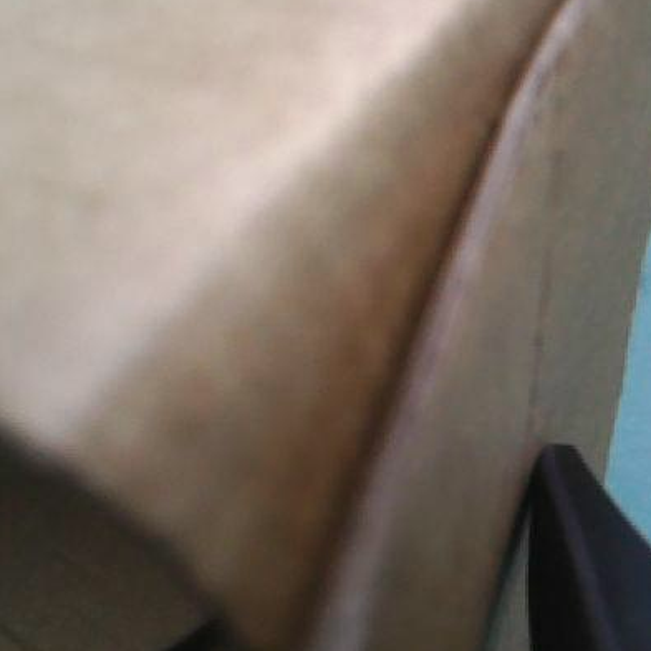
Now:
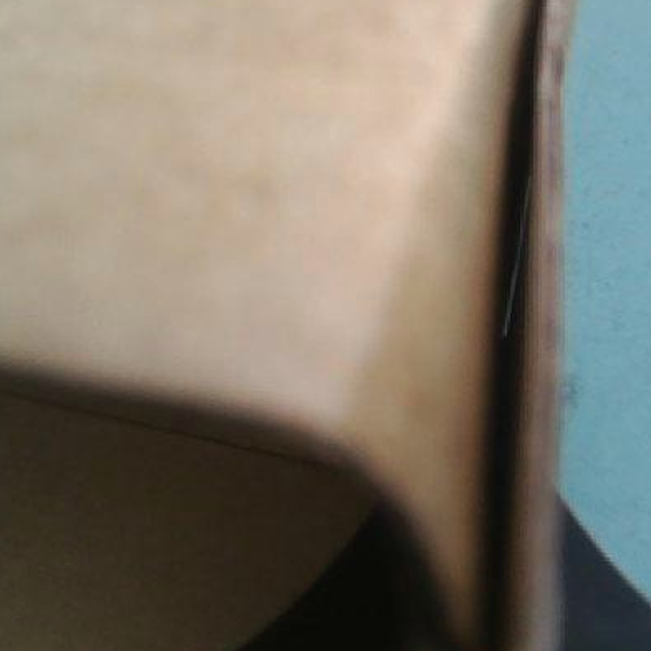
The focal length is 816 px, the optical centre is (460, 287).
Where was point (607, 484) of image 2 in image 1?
out of view
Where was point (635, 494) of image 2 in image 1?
out of view
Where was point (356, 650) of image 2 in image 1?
on the gripper
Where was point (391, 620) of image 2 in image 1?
on the gripper
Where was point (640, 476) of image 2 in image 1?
out of view
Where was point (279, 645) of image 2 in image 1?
on the gripper
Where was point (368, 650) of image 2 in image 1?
on the gripper
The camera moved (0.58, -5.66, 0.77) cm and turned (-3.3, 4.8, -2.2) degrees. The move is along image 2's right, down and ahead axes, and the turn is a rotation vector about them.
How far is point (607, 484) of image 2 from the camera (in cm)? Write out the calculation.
Same point in image 1: out of view, so can't triangulate
Estimated depth ≈ 24.0 cm
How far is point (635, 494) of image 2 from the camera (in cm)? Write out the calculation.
Same point in image 1: out of view, so can't triangulate
Estimated depth ≈ 23.8 cm
